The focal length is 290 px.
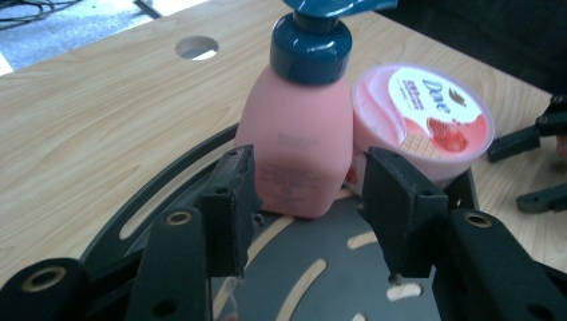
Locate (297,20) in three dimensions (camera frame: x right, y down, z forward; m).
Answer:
(0.006, -0.061, 0.127)

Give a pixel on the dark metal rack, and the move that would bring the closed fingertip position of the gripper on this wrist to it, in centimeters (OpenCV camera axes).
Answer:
(167, 191), offset (-9.6, 1.6, 10.2)

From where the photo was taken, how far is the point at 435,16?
1.080 meters

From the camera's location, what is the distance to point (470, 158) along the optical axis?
0.175 metres

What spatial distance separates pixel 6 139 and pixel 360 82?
293 millimetres

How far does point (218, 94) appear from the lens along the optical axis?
0.296 meters

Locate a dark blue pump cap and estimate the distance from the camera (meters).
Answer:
(310, 46), 0.126 meters

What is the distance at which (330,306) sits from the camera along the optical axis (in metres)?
0.183

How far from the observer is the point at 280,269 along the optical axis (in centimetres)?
19.5

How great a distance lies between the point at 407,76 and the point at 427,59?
186 mm

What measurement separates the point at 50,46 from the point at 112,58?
1388 millimetres

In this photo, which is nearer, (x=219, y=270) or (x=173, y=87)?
(x=219, y=270)

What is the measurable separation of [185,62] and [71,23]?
157.5 centimetres

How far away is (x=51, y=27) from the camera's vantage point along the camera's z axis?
1404 mm

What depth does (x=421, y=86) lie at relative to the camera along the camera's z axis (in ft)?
0.689

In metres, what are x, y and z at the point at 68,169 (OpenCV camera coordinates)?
(-0.172, 0.007, 0.230)

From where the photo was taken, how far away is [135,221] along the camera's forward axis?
196mm

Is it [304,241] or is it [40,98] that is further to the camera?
[40,98]

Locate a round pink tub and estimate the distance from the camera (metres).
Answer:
(421, 117), 0.191 metres

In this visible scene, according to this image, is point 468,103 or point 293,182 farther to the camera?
point 468,103
